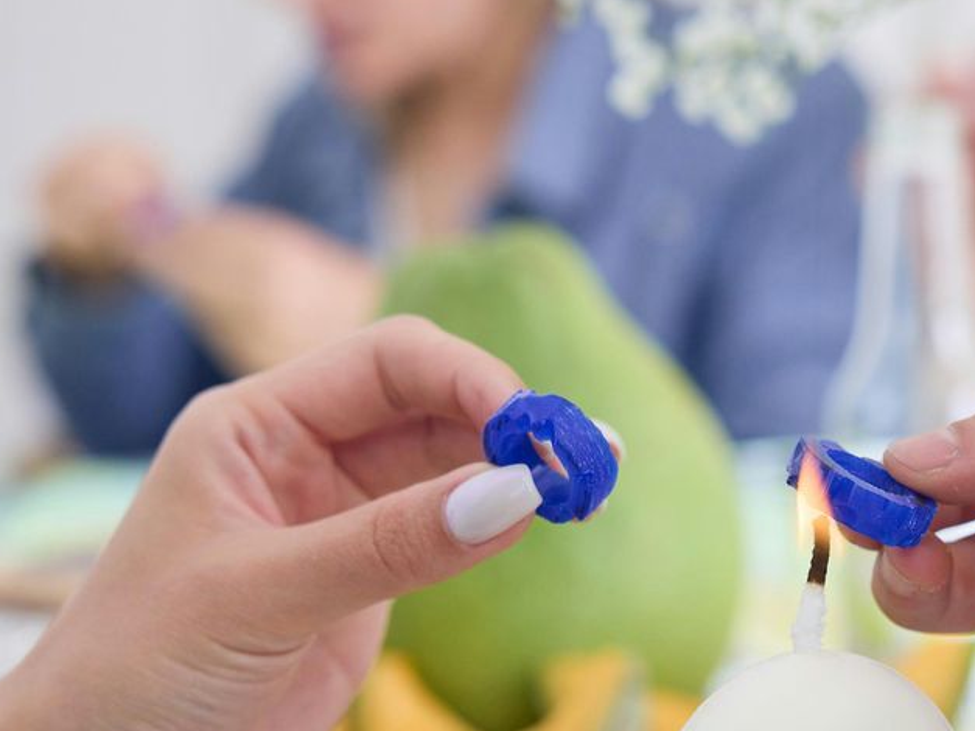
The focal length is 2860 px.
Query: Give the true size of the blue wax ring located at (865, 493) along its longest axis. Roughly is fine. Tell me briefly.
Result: 1 inch, roughly.
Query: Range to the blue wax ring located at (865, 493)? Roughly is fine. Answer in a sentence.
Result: The blue wax ring located at (865, 493) sits about 21 inches away.
